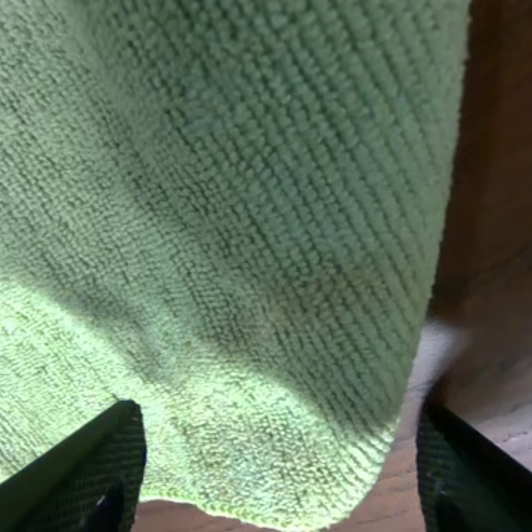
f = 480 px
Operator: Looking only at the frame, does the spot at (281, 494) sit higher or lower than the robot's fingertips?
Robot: lower
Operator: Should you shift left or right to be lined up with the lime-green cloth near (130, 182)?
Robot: left
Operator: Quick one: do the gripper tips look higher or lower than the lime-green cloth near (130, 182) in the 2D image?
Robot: lower
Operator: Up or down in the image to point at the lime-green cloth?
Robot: up
